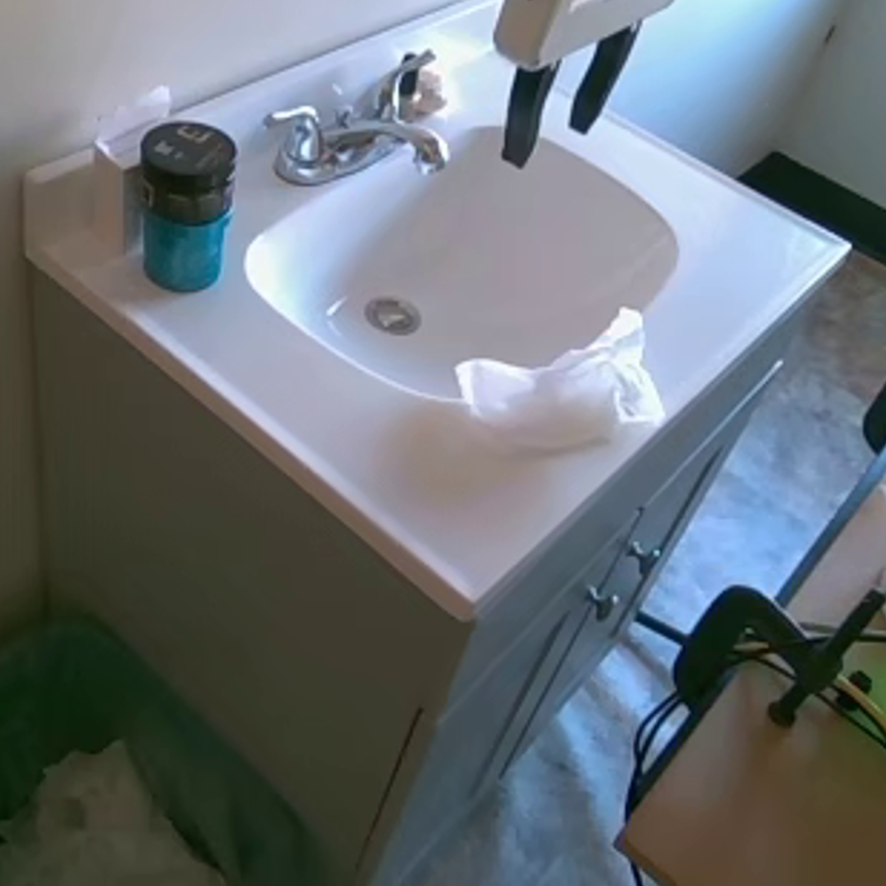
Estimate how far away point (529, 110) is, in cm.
79.8
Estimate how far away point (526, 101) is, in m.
0.795
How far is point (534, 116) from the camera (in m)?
0.797
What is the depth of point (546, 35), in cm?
72.2
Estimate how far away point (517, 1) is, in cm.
71.8
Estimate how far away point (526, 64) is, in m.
0.734
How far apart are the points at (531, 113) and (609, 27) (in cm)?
7.7
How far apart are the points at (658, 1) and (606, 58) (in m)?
0.054
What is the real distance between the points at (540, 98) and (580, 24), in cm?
5.8
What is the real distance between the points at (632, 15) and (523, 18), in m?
0.125
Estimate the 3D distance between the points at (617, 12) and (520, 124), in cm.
9.9
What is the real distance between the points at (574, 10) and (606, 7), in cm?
4.3
